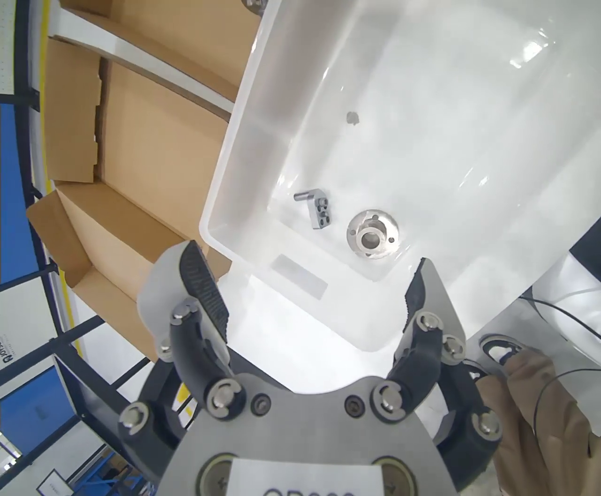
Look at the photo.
Query: Hey, which is nearer the camera, the white plastic bin seen at (226, 187) or the small grey L-shaped bracket seen at (319, 210)?
A: the small grey L-shaped bracket
B: the white plastic bin
Result: B
Query: Hey, which is nearer the camera, pixel (425, 330) or the round metal flange seen at (373, 234)?
A: pixel (425, 330)
B: the round metal flange seen at (373, 234)
Result: A
Query: Hey, which is nearer the camera, pixel (127, 81) or pixel (233, 232)?
A: pixel (233, 232)
B: pixel (127, 81)
Result: A
Query: Hey, which is nearer the camera, pixel (180, 336) or pixel (435, 197)?
A: pixel (435, 197)
B: pixel (180, 336)
Result: B
